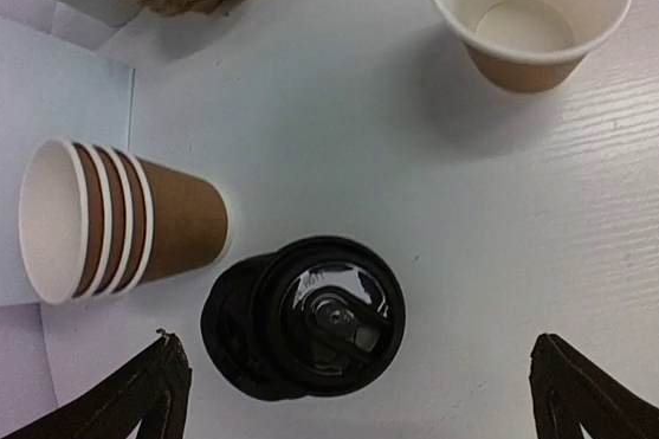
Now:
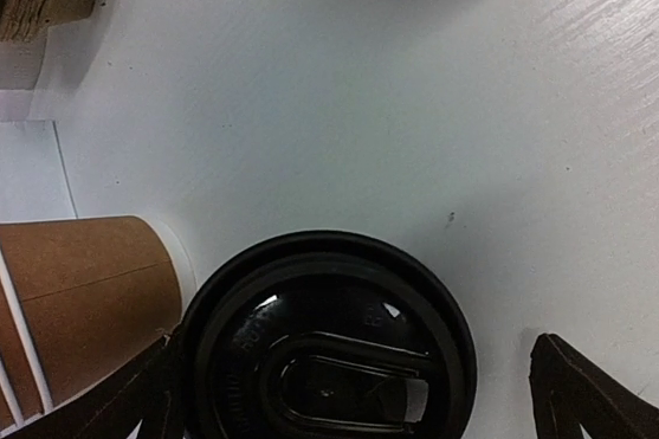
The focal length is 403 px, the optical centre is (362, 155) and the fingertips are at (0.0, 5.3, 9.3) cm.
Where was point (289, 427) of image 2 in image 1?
[313, 327]
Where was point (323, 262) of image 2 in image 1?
[355, 256]
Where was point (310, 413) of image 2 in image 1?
[324, 325]
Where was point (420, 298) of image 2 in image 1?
[393, 290]
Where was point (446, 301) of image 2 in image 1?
[400, 297]
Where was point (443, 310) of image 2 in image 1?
[399, 301]
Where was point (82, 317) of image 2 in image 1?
[176, 238]
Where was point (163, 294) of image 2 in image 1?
[219, 238]
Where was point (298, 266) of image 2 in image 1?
[342, 255]
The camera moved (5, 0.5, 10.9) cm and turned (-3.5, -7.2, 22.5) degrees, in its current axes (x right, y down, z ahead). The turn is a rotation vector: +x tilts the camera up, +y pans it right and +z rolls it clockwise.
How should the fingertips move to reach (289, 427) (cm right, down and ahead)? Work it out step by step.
Same point in image 1: (313, 327)
Lens distortion: too large to triangulate
Depth: about 8.9 cm
Right of the camera: about -2.0 cm
Down from the camera: about 7.2 cm
Offset = (right, down, depth) - fingertips = (-2.0, 7.2, 8.9) - (0.0, 5.3, 9.3) = (-2.0, 1.9, -0.4) cm
Between the fingers? maybe
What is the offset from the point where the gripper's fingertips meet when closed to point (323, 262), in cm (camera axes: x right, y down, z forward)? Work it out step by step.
Same point in image 1: (355, 256)
Lens distortion: small
Corrected for the turn = (355, 256) rotated by (3.5, 7.2, -22.5) degrees = (439, 217)
Parallax in x = 439 - 323 = 116 px
Pixels from centre = 439 - 362 = 77 px
Depth = (focal length * move right - pixels from centre * move ahead) / parallax = (403 * 5 - 77 * 10.9) / 116 = (2015 - 839.3) / 116 = 1175.7 / 116 = 10.1 cm
Right of the camera = (x - centre x) * depth / focal length = (323 - 362) * 10.1 / 403 = -1.0 cm
Down from the camera = (y - centre y) * depth / focal length = (262 - 155) * 10.1 / 403 = 2.7 cm
Offset = (right, down, depth) - fingertips = (-1.0, 2.7, 10.1) - (0.0, 5.3, 9.3) = (-1.0, -2.6, 0.8) cm
Between the fingers? no
